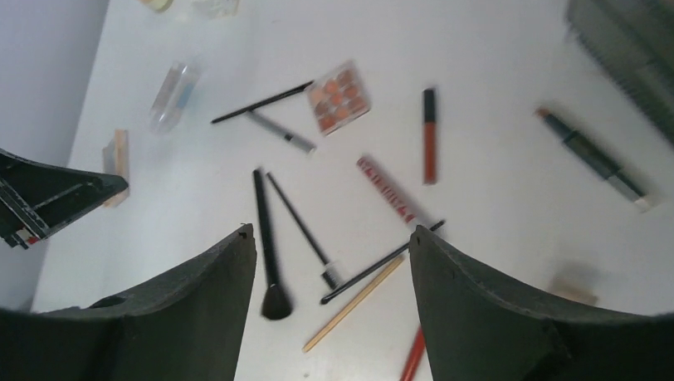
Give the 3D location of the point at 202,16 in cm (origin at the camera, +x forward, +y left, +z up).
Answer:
(59.0, 22.3, 29.0)

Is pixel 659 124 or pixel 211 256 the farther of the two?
pixel 659 124

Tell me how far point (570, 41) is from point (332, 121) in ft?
0.841

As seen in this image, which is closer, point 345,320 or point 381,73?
point 345,320

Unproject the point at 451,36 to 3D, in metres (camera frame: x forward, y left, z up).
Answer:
(0.393, -0.126, 0.171)

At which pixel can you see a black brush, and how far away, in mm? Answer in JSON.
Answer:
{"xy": [267, 241], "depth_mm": 440}

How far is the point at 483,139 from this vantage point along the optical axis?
358mm

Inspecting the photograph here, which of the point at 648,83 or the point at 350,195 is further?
the point at 350,195

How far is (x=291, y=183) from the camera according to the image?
0.450m

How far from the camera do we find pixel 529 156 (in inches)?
13.26

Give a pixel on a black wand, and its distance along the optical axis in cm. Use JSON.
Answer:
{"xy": [381, 266], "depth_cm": 38.0}

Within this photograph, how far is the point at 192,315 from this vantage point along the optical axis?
0.268ft

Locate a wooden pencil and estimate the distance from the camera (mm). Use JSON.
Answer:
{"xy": [354, 304], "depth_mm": 383}

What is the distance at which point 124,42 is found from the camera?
680 millimetres

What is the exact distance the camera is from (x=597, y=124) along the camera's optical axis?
1.040ft

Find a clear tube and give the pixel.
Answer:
(174,94)

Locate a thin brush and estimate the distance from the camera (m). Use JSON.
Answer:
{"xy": [301, 224], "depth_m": 0.431}

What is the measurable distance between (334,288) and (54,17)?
774 mm

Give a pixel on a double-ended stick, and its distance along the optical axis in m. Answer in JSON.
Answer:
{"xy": [597, 157], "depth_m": 0.304}

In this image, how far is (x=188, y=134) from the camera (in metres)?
0.551

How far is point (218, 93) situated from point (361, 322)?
386mm

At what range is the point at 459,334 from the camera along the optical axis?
9.1 cm

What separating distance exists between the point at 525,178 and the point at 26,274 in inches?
34.78
